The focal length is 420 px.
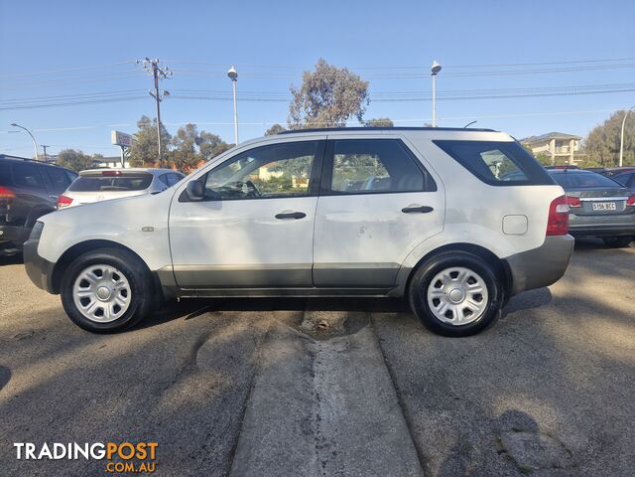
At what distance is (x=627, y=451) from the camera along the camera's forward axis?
2.21 meters

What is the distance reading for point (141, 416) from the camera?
258cm

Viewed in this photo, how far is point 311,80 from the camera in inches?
1405

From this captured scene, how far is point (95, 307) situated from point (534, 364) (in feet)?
12.7

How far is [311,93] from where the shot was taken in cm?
3638

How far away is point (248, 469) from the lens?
6.95 ft

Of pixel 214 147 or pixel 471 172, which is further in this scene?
pixel 214 147

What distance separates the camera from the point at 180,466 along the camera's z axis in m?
2.14

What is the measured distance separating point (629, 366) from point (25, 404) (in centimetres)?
435

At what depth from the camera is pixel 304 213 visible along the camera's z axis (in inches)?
147

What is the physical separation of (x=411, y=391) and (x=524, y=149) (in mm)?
2534

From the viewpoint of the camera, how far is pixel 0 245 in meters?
6.74

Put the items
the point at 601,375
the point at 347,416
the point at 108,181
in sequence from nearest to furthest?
1. the point at 347,416
2. the point at 601,375
3. the point at 108,181

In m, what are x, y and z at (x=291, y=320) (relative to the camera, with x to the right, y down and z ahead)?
(-0.27, 0.84, 4.25)

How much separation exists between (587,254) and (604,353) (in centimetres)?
495

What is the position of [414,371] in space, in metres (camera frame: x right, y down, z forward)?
(0.73, 1.01, 3.15)

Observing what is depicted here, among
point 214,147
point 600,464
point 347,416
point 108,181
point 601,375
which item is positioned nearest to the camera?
point 600,464

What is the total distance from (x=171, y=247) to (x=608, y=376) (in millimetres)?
3695

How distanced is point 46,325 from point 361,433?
11.6 ft

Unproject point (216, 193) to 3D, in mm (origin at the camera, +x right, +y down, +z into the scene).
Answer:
(-943, -423, 3887)

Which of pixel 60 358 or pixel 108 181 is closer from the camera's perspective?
pixel 60 358

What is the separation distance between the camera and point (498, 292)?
371cm
